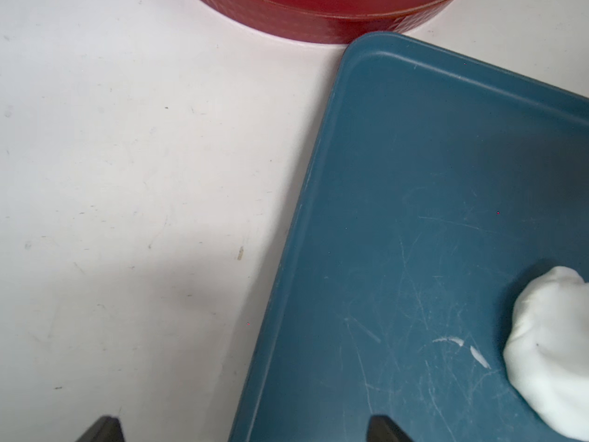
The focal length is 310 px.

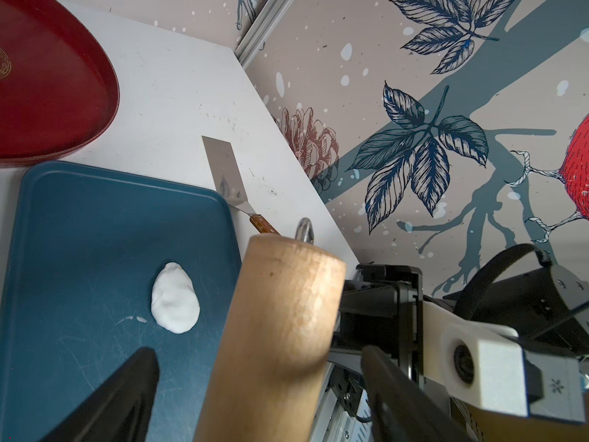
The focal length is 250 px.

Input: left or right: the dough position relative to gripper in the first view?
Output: Right
